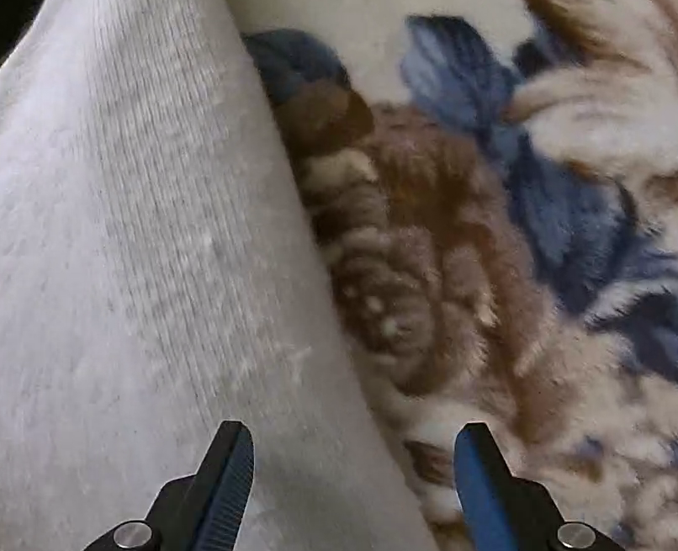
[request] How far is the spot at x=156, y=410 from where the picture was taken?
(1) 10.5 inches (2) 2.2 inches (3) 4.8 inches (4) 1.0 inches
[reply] 3
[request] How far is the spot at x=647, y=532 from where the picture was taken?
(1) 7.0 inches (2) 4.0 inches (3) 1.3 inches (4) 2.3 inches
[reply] 2
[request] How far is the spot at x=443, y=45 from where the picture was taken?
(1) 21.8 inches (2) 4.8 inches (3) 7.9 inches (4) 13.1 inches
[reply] 2
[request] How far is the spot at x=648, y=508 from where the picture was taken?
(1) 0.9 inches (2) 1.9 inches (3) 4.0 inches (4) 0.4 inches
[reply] 3
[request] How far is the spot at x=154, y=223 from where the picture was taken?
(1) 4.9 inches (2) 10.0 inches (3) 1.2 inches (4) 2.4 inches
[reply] 1
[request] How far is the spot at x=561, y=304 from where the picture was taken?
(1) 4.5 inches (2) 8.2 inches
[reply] 1
